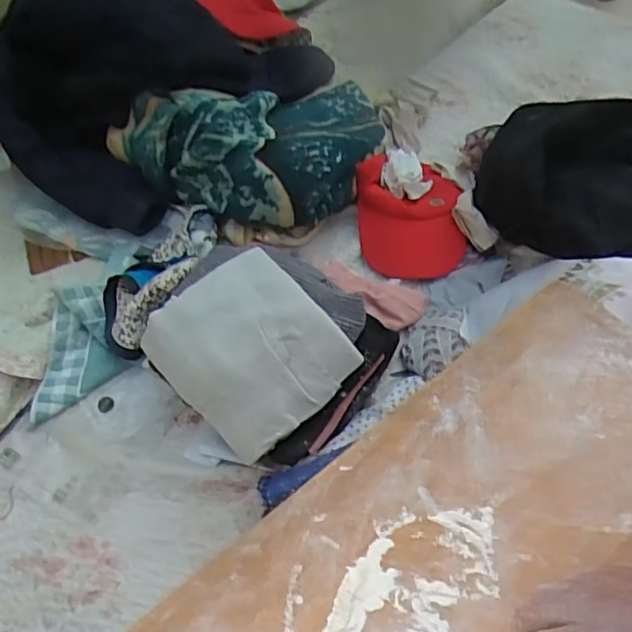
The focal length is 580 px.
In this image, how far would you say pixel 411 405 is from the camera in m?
0.507

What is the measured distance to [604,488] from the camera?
0.465m

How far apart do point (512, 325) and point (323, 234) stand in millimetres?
459

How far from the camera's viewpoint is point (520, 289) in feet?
2.588

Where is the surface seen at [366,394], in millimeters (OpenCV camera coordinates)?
(68, 106, 782)

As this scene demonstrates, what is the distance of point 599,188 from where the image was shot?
79.2 centimetres

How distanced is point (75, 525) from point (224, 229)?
1.544 ft

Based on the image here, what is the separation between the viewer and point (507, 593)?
1.401 ft

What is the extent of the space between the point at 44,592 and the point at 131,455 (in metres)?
0.182

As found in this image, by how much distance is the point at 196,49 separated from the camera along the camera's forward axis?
85.6 centimetres

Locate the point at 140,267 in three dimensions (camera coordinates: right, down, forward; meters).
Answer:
(-0.263, -0.073, 0.867)

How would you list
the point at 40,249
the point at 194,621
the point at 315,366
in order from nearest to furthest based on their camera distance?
the point at 194,621
the point at 315,366
the point at 40,249

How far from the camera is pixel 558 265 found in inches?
31.17

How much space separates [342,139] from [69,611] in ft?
2.443

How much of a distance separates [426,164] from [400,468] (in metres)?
0.673

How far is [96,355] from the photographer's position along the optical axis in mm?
832

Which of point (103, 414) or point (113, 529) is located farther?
point (103, 414)

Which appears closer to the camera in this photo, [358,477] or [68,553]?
[358,477]

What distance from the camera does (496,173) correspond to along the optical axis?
90.9cm

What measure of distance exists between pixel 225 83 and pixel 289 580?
2.389 feet

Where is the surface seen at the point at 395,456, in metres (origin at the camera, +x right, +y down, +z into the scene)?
(0.067, 0.118, 0.484)

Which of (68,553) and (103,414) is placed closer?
(68,553)

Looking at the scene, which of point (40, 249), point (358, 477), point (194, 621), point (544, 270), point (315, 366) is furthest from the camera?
point (40, 249)
